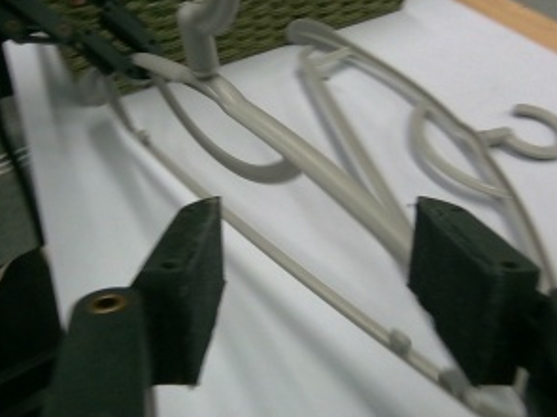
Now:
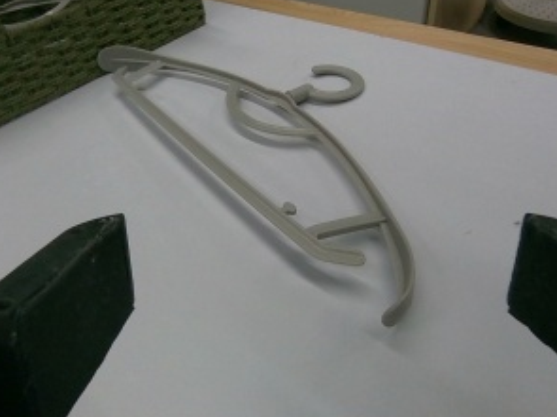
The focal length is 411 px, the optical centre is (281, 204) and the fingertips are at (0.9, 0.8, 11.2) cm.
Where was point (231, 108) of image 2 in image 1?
[413, 129]
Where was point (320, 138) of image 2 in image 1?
[507, 203]
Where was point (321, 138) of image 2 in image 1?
[509, 204]
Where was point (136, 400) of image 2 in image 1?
out of view
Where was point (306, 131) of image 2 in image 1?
[494, 190]
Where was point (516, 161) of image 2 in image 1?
out of view
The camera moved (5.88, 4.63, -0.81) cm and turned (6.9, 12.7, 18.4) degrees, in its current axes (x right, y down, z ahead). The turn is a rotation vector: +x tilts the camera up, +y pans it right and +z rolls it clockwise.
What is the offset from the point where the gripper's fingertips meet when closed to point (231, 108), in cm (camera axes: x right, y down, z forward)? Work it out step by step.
Same point in image 1: (413, 129)
Lens distortion: small
Without the rotation = (413, 129) rotated by (-6.9, -12.7, -18.4) degrees = (297, 159)
Disparity in x = 297 − 231 = 66 px
Pixels from centre = 297 − 281 = 16 px
Depth = (focal length × move right − pixels from centre × move ahead) / disparity = (411 × 5.88 − 16 × (-0.81)) / 66 = (2416.68 − (-12.96)) / 66 = 2429.64 / 66 = 36.8 cm
Right of the camera = (x − centre x) × depth / focal length = (231 − 281) × 36.8 / 411 = -4.5 cm
Down from the camera = (y − centre y) × depth / focal length = (108 − 204) × 36.8 / 411 = -8.6 cm
From the fingertips = (right, down, depth) − fingertips = (-4.5, -8.6, 36.8) − (0.9, 0.8, 11.2) = (-5.4, -9.4, 25.6) cm
Between the fingers? no
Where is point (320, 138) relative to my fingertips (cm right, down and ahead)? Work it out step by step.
Same point in image 1: (507, 203)
Lens distortion: small
Without the rotation = (507, 203) rotated by (-6.9, -12.7, -18.4) degrees = (398, 199)
Disparity in x = 398 − 320 = 78 px
Pixels from centre = 398 − 281 = 117 px
Depth = (focal length × move right − pixels from centre × move ahead) / disparity = (411 × 5.88 − 117 × (-0.81)) / 78 = (2416.68 − (-94.77)) / 78 = 2511.45 / 78 = 32.2 cm
Right of the camera = (x − centre x) × depth / focal length = (320 − 281) × 32.2 / 411 = 3.1 cm
Down from the camera = (y − centre y) × depth / focal length = (138 − 204) × 32.2 / 411 = -5.2 cm
From the fingertips = (right, down, depth) − fingertips = (3.1, -5.2, 32.2) − (0.9, 0.8, 11.2) = (2.2, -6.0, 21.0) cm
Between the fingers? no
